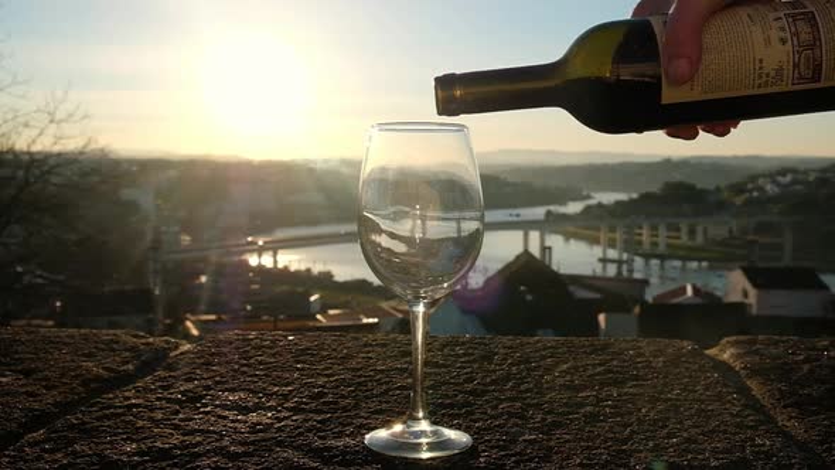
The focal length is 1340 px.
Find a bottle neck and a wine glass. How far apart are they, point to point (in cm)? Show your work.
Bottle neck: pixel (498, 89), depth ~ 89.1 cm
Wine glass: pixel (421, 247), depth ~ 84.8 cm
Difference in the image plane ~ 11.6 cm
Depth difference = 89.1 - 84.8 = 4.3 cm
Distance = sqrt(difference in the image plane**2 + depth difference**2) = sqrt(11.6**2 + 4.3**2) = 12.4 cm
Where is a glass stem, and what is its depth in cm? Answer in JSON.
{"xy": [418, 364], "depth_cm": 85.0}
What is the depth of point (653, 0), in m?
0.94
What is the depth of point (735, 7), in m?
0.89
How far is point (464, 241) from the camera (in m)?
0.85
